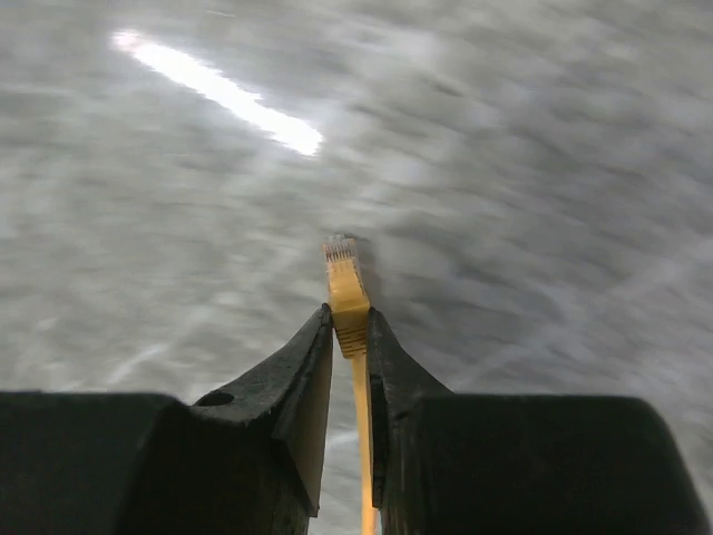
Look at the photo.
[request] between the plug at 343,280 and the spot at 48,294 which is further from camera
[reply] The spot at 48,294 is further away.
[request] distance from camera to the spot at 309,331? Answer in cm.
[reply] About 11.9 cm.
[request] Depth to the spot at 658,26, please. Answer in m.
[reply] It's roughly 0.108 m from the lens.
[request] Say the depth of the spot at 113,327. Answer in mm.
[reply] That's 180 mm.
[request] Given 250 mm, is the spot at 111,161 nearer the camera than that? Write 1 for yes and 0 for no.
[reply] 1
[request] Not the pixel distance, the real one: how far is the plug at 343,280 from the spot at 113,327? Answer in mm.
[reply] Around 105 mm, point to point.
